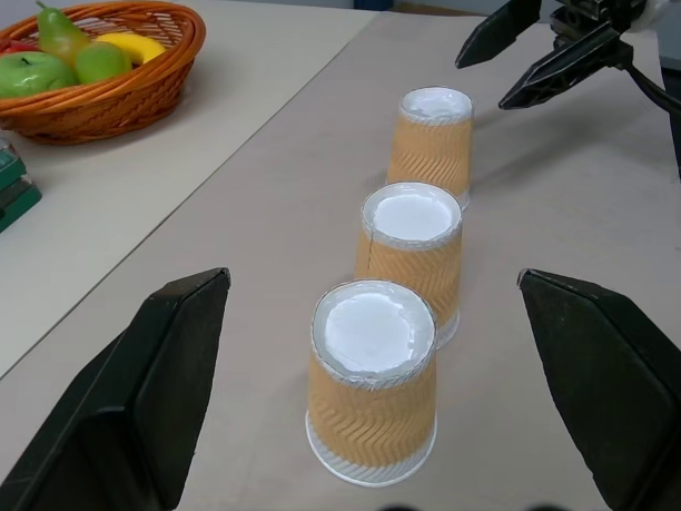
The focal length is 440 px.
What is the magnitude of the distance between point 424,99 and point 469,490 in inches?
9.61

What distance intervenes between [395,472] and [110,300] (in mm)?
222

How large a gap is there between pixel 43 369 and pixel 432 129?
0.292 metres

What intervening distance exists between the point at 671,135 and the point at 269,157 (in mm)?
374

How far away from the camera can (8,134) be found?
47.3 centimetres

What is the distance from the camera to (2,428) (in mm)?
239

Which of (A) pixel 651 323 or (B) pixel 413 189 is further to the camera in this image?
(B) pixel 413 189

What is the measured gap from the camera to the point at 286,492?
0.207m

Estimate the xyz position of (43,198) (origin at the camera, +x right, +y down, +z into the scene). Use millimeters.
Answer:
(-271, -52, 393)

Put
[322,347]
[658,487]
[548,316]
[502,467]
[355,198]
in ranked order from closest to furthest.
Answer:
1. [658,487]
2. [548,316]
3. [322,347]
4. [502,467]
5. [355,198]

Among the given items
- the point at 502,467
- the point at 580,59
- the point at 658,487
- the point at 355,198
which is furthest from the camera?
the point at 355,198

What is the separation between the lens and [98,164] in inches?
16.72

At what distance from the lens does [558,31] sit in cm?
32.8

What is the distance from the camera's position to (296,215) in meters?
0.355

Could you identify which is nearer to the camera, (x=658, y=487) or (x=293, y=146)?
(x=658, y=487)

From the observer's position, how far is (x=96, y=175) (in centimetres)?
41.3

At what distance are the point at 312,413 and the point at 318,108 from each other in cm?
36.6

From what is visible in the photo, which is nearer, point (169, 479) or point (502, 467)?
point (169, 479)

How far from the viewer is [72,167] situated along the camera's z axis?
424 millimetres

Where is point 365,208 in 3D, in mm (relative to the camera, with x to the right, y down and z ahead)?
(13, -24, 232)

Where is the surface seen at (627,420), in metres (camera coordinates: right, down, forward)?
(0.045, 0.026, 0.068)

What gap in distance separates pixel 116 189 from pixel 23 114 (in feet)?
0.333

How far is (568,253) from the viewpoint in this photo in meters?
0.308
